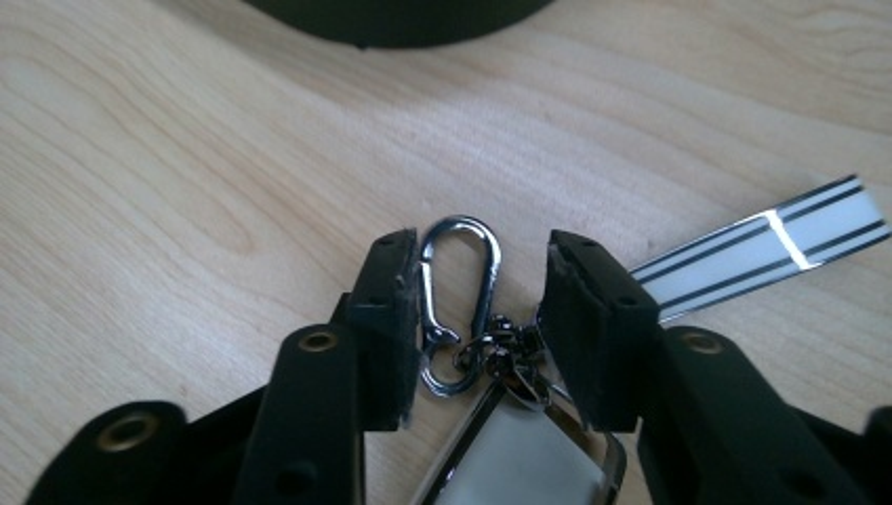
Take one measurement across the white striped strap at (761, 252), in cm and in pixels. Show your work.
True span: about 1.9 cm
Edges: (747, 216), (773, 283)
Span in pixels = sqrt((773 - 747)^2 + (283 - 216)^2) = 72 px
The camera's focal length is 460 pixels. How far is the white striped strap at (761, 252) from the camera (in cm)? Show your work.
Depth = focal length * true span / span in pixels = 460 * 1.9 / 72 = 12.1 cm
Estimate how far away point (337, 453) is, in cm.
5.0
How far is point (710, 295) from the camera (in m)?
0.12
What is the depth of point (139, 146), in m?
0.13
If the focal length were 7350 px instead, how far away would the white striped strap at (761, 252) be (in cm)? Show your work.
Depth = focal length * true span / span in pixels = 7350 * 1.9 / 72 = 194.0 cm
